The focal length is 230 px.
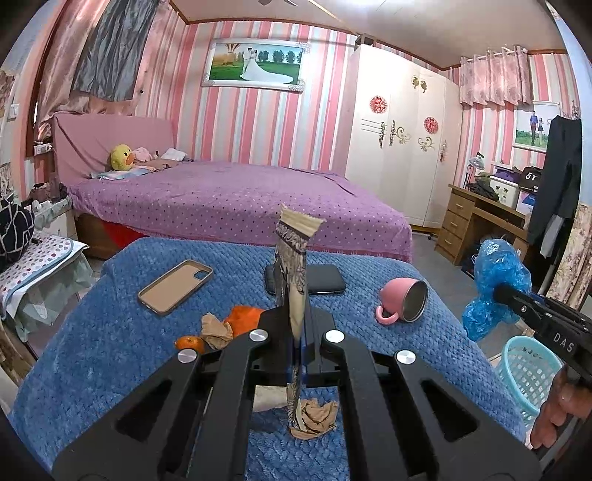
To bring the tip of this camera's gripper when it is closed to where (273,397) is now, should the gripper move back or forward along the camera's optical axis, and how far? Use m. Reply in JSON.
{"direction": "forward", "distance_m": 0.061}

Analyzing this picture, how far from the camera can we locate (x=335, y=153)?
9.327 ft

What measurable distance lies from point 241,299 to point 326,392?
0.212 m

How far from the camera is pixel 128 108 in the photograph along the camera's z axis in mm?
1515

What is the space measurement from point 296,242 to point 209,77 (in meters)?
3.241

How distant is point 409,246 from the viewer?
112.3 centimetres

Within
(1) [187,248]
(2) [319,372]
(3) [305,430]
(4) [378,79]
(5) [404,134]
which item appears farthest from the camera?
(5) [404,134]

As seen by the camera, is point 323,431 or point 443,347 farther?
point 443,347

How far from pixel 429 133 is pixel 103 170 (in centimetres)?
336.4

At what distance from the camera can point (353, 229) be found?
1095 millimetres

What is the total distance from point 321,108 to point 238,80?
1149 mm

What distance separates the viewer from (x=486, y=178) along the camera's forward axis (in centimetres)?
171.9

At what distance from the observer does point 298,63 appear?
7.703 ft

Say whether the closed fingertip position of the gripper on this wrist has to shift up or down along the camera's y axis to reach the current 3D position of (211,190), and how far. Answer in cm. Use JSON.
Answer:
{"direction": "up", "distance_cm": 27.5}

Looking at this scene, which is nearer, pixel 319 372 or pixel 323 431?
pixel 319 372

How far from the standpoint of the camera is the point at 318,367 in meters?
0.067

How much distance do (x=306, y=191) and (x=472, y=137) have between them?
2496mm

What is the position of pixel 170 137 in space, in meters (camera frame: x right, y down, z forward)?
(-1.657, -1.298, 2.512)

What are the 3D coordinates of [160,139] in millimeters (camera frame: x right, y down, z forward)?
(-1639, -1171, 2254)

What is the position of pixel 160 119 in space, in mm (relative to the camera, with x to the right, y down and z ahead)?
(-1668, -1426, 2188)

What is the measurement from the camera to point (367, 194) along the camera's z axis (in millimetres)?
1631

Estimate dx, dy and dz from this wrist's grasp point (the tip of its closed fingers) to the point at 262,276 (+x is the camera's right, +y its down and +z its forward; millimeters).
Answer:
(-64, 46, 314)

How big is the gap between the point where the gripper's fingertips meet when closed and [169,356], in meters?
0.233

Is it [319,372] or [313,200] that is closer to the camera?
[319,372]

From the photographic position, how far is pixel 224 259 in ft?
1.529

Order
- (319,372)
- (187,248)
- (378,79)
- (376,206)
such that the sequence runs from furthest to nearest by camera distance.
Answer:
(378,79) > (376,206) > (187,248) > (319,372)

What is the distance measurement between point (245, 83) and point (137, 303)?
2.967 metres
